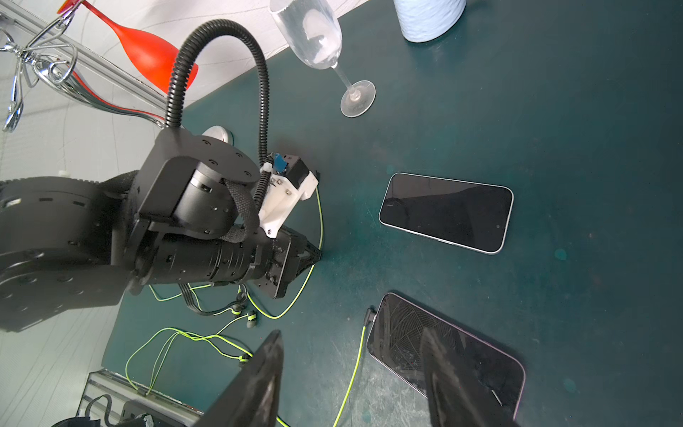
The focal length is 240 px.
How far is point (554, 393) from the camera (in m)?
0.201
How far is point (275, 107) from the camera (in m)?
0.547
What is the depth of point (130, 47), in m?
0.428
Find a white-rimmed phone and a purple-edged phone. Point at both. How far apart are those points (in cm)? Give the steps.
White-rimmed phone: at (451, 211), depth ~ 28.5 cm
Purple-edged phone: at (402, 319), depth ~ 27.4 cm
Offset in the image plane ~ 13.1 cm
Depth offset = 28.5 - 27.4 = 1.1 cm
Total distance = sqrt(offset in the image plane**2 + depth offset**2) = sqrt(13.1**2 + 1.1**2) = 13.1 cm
